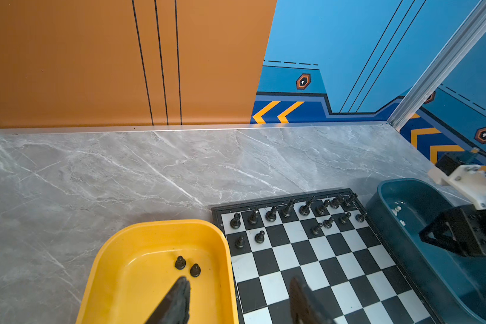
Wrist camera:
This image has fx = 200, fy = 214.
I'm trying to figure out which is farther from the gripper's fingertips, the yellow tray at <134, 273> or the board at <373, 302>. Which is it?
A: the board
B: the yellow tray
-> A
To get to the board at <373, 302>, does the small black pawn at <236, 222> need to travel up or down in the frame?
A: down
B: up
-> A
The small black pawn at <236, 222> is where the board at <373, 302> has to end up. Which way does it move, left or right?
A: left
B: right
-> A
